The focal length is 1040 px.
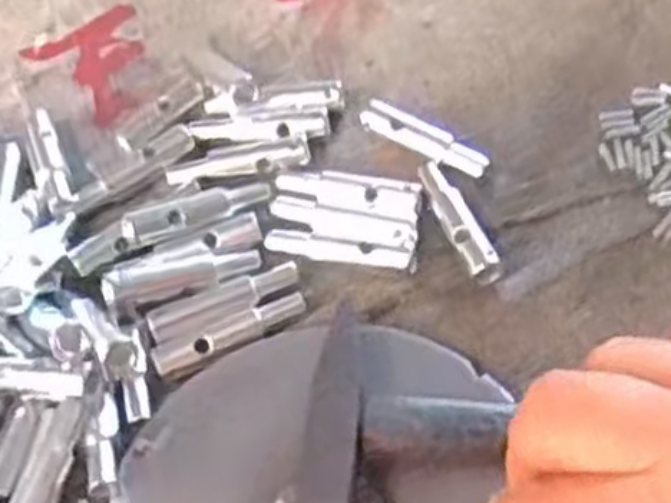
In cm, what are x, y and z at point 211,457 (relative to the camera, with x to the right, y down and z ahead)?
(-3.6, 6.1, 30.4)

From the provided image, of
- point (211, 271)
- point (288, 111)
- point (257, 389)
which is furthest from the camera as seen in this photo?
point (288, 111)

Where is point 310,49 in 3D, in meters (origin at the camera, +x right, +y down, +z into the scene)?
(-0.009, -0.078, 0.411)

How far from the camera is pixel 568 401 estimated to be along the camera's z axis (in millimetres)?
229

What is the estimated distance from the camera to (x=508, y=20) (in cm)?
40.7

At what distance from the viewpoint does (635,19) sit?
0.40 metres

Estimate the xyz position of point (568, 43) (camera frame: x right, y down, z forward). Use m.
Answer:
(0.089, -0.079, 0.397)

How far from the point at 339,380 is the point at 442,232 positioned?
73 millimetres

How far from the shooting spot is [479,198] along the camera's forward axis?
0.36 metres

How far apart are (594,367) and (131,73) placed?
0.809 feet

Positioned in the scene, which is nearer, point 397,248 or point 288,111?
point 397,248

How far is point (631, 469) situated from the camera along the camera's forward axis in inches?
8.29

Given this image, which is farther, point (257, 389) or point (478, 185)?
point (478, 185)

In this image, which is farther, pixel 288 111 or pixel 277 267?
pixel 288 111

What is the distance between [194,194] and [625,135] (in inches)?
6.02

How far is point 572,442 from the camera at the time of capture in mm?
222

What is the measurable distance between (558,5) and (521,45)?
0.089 feet

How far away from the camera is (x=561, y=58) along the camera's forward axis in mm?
392

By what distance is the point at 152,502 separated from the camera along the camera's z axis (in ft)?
0.99

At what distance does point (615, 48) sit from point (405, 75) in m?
0.08

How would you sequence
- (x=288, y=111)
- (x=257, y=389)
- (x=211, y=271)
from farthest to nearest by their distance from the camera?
(x=288, y=111)
(x=211, y=271)
(x=257, y=389)

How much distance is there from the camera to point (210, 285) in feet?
1.12

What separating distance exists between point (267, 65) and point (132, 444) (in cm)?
16.5
